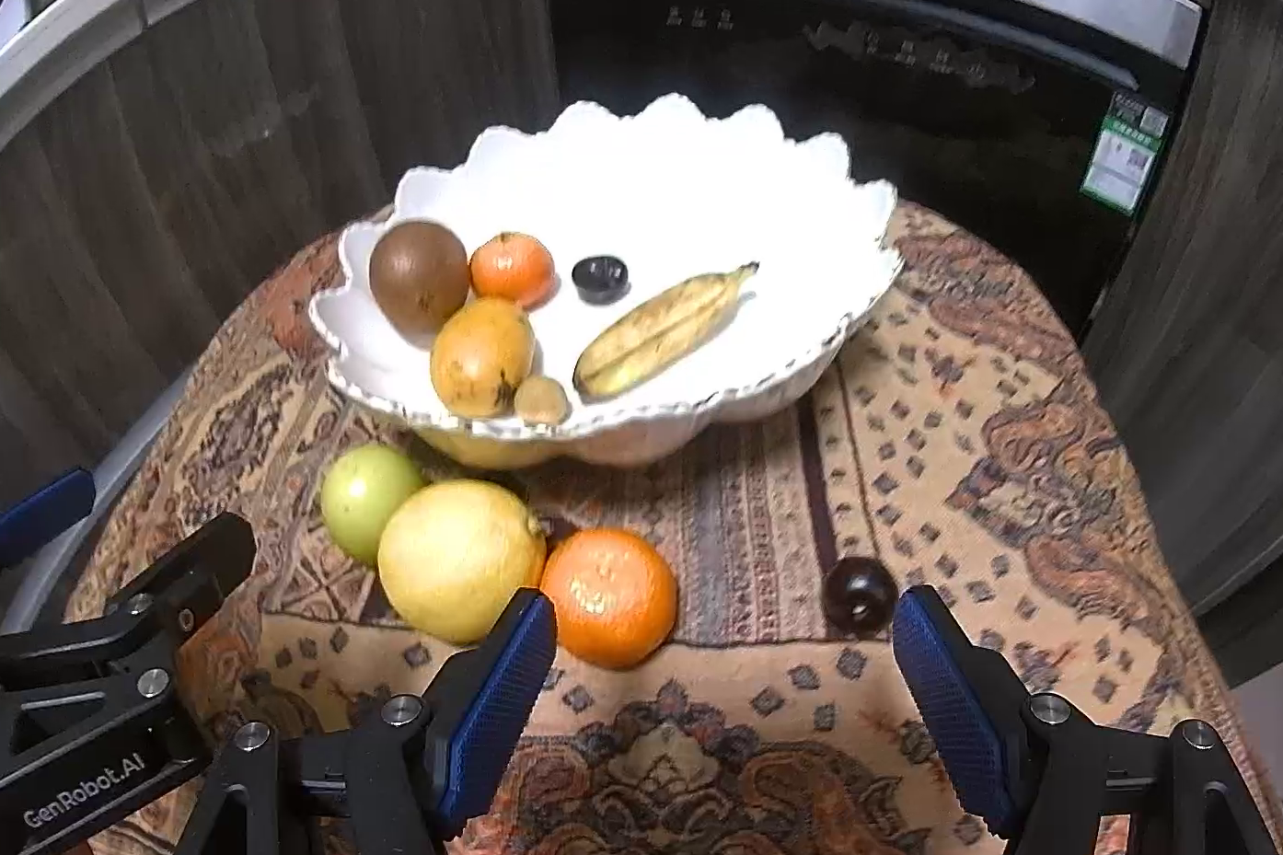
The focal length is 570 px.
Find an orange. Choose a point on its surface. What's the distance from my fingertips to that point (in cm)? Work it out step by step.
Where the fingertips would meet: at (726, 598), depth ≈ 12.9 cm
Orange: at (605, 579), depth ≈ 16.9 cm
Ahead = object depth − fingertip depth = 16.9 − 12.9 = 4.0 cm
Right of the fingertips ≈ -3.7 cm
Down from the fingertips ≈ 0.6 cm
Straight-line distance = √(ahead² + right² + down²) = √(4.0² + (-3.7)² + 0.6²) = 5.5 cm
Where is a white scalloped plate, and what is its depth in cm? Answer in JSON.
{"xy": [681, 192], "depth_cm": 33.1}
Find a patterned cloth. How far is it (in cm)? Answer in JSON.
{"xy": [738, 815], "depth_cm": 14.9}
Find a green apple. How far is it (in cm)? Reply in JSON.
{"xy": [370, 479], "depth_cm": 18.4}
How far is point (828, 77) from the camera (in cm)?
38.5
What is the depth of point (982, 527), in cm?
21.3
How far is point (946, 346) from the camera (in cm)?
27.6
